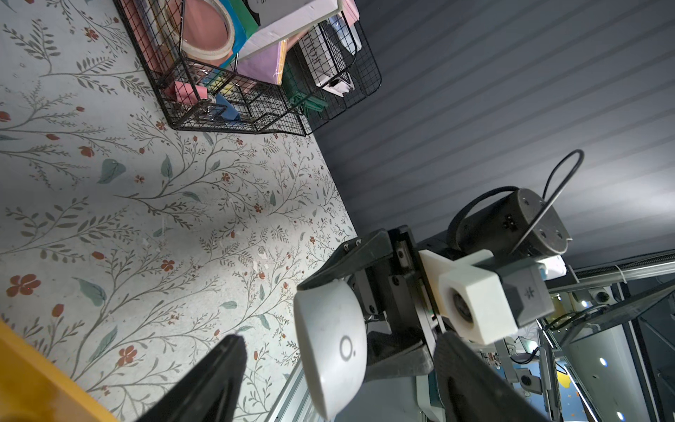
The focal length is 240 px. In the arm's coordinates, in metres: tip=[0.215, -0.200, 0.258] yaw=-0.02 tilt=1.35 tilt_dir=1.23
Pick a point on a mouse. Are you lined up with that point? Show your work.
Mouse: pixel (330, 346)
Spot straight below the gripper: (102, 390)
Error right in the picture: about 0.017 m
Error up in the picture: about 0.005 m
Picture right, in the arm's axes = (cos(yaw), sin(yaw)) = (cos(-0.02), sin(-0.02)) = (1.000, -0.020)
Picture up, in the arm's axes = (-sin(yaw), cos(yaw)) = (0.020, 1.000)
Move = error right * picture right + error up * picture up = 0.017 * (1.000, -0.020) + 0.005 * (0.020, 1.000) = (0.017, 0.005) m
Target = tip + move = (0.215, -0.200) + (0.017, 0.005) = (0.232, -0.195) m
Length of the move = sqrt(0.017^2 + 0.005^2) = 0.018 m
Lined up (within 0.02 m)? 0.018 < 0.02, so yes
